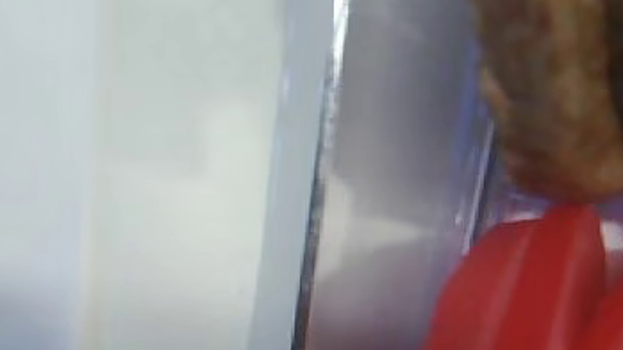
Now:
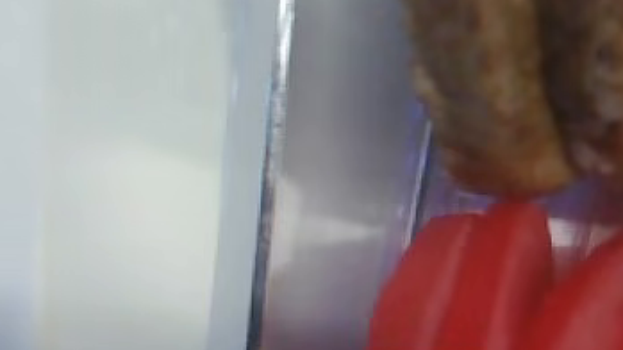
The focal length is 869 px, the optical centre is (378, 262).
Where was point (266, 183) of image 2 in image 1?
[318, 178]
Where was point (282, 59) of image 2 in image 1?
[337, 55]
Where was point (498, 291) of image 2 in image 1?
[560, 297]
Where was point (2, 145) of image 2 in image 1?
[58, 144]
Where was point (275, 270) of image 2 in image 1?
[323, 271]
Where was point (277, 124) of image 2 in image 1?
[330, 119]
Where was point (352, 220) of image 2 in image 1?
[404, 221]
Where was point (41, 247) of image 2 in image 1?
[95, 246]
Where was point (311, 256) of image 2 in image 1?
[361, 258]
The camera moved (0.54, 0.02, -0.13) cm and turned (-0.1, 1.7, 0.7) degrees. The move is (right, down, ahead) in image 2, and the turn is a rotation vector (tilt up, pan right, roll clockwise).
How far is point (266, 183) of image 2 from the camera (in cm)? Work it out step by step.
In image 1: (318, 178)
Lens distortion: small
With the camera's turn undone = (318, 178) rotated by (0.1, -1.7, -0.7) degrees = (291, 177)
Disparity in x = 291 − 266 = 25 px
Pixels from centre = 291 − 378 = -87 px
Depth = (focal length × move right − pixels from centre × move ahead) ÷ disparity = (869 × 0.54 − (-87) × (-0.13)) ÷ 25 = (469.26 − 11.31) ÷ 25 = 457.95 ÷ 25 = 18.3 cm
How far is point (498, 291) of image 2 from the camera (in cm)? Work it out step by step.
In image 1: (560, 297)
Lens distortion: small
With the camera's turn undone = (560, 297) rotated by (0.1, -1.7, -0.7) degrees = (534, 293)
Disparity in x = 534 − 498 = 36 px
Pixels from centre = 534 − 378 = 156 px
Depth = (focal length × move right − pixels from centre × move ahead) ÷ disparity = (869 × 0.54 − 156 × (-0.13)) ÷ 36 = (469.26 − (-20.28)) ÷ 36 = 489.54 ÷ 36 = 13.6 cm
